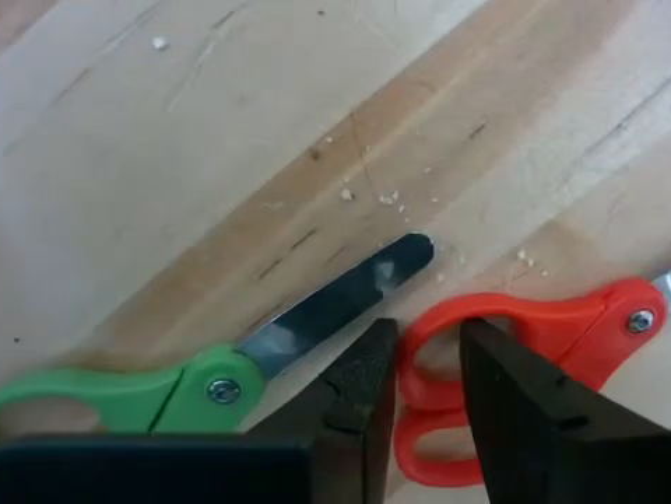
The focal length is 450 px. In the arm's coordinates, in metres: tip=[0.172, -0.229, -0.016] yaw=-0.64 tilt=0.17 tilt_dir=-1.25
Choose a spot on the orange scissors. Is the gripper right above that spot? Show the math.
Orange scissors: at (586, 331)
Where the gripper would land: (428, 335)
Gap right in the image ≈ 0.037 m
Gap up in the image ≈ 0.000 m
Image right, in the arm's axes = (cos(yaw), sin(yaw)) = (cos(-0.64), sin(-0.64)) = (0.802, -0.597)
Image up, in the arm's axes = (-sin(yaw), cos(yaw)) = (0.597, 0.802)
Move = gap right × image right + gap up × image up = 0.037 × (0.802, -0.597) + 0.000 × (0.597, 0.802) = (0.030, -0.022) m
Goal = tip + move = (0.172, -0.229) + (0.030, -0.022) = (0.202, -0.251) m
Distance to move = √(0.030² + (-0.022)²) = 0.037 m
Lined up (within 0.02 m)? 0.037 ≥ 0.02, so no
